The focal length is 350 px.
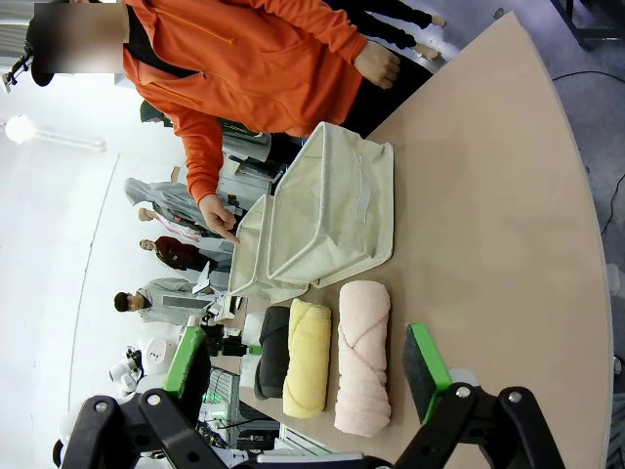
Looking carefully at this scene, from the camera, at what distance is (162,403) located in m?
0.09

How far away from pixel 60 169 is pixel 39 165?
363 mm

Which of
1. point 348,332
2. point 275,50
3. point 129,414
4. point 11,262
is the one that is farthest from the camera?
point 11,262

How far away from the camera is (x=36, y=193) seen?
399.0 cm

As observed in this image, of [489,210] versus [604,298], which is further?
[489,210]

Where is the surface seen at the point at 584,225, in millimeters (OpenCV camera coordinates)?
(248, -15, 256)

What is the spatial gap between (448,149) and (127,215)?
5.32m

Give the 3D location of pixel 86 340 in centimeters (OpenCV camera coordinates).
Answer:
(-324.3, 141.3, 418.7)

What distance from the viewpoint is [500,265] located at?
34.5 cm

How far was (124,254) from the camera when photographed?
4.84 meters

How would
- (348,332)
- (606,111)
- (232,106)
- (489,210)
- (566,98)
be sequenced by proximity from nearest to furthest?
(489,210), (348,332), (232,106), (606,111), (566,98)

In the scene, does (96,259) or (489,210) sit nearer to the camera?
(489,210)

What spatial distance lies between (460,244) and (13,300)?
17.821ft

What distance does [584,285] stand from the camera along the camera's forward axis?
246 millimetres

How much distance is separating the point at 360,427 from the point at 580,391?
11.30 inches

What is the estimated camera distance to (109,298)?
4601 mm

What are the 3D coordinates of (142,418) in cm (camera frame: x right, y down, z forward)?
(-5.0, 5.2, 8.6)

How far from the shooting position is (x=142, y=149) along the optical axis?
4.47 meters

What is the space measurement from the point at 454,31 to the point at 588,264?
192.5 centimetres

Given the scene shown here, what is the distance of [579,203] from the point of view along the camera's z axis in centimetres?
26.4

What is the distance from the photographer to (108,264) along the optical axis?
15.341 feet

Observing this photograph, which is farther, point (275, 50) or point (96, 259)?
point (96, 259)

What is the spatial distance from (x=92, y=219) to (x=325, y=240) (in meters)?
5.15
